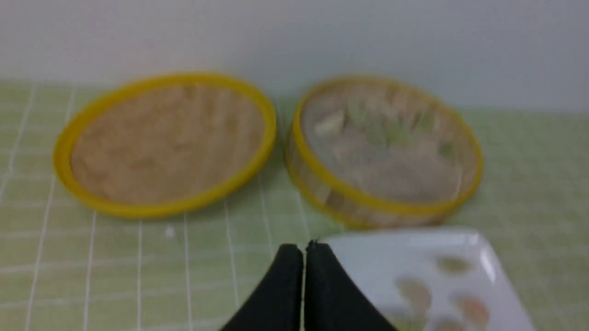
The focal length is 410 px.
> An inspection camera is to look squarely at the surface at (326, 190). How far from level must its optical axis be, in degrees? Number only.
3
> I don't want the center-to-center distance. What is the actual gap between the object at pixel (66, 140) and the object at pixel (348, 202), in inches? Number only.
0.9
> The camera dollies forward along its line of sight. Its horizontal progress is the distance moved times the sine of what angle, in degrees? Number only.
40
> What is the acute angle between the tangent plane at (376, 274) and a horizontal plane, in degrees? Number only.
0
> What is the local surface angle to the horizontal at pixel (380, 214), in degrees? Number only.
84
